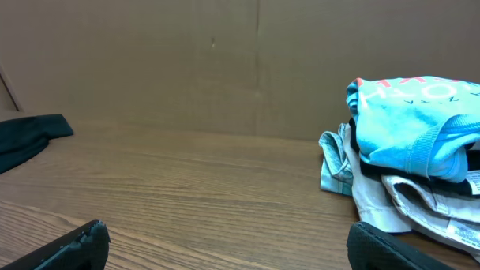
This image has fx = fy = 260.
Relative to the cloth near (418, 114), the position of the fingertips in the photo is lower.
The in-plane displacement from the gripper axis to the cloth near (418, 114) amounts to 227 millimetres to the right and 27 millimetres down.
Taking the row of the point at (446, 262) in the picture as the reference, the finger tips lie above it.
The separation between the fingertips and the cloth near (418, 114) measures 317 millimetres.
